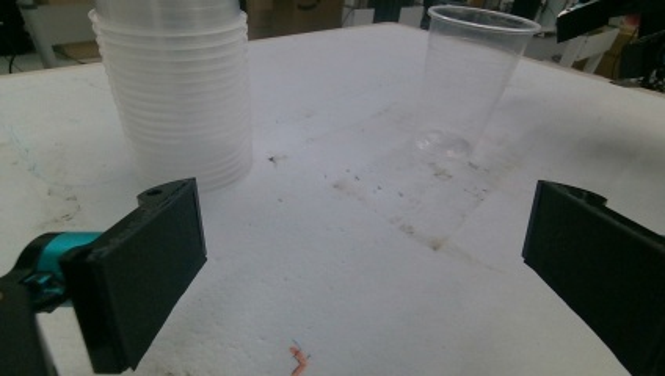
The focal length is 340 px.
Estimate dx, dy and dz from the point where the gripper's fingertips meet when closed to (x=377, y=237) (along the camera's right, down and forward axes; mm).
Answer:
(14, 19, 69)

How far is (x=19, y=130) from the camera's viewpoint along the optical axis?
0.755 ft

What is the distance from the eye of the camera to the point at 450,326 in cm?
14.4

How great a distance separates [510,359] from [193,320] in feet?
0.417

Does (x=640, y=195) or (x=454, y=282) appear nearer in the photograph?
(x=454, y=282)

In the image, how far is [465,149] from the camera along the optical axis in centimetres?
26.3

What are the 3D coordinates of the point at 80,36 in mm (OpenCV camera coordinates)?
(-1094, -658, 1466)

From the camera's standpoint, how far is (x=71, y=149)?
0.718 feet

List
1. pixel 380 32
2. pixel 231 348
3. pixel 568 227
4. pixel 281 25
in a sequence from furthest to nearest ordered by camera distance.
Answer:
1. pixel 281 25
2. pixel 380 32
3. pixel 231 348
4. pixel 568 227

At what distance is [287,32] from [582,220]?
8.765 ft

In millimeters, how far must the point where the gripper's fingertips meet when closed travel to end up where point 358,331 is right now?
57

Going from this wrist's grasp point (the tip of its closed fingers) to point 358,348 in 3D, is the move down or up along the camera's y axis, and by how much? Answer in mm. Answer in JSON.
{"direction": "down", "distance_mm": 55}

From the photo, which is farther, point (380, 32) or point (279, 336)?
point (380, 32)

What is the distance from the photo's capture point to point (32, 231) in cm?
16.2

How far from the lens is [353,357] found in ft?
0.423

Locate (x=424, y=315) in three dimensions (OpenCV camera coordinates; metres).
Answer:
(0.040, 0.055, 0.147)

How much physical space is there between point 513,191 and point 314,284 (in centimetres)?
15.8

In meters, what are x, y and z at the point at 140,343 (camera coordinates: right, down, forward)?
(-0.037, 0.030, 0.065)

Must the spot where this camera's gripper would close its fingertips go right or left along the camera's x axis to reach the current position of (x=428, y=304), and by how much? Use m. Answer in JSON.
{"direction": "right", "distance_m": 0.033}

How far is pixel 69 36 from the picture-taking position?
56.47 inches

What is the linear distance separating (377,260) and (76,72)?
33.6 cm

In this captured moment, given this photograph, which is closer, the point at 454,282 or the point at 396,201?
the point at 454,282

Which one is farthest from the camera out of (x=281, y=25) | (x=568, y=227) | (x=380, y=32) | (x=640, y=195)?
(x=281, y=25)

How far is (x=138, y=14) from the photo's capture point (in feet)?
0.465

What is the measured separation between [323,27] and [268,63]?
2356 mm

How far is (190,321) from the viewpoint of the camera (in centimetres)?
13.4

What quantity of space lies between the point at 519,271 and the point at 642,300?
120mm
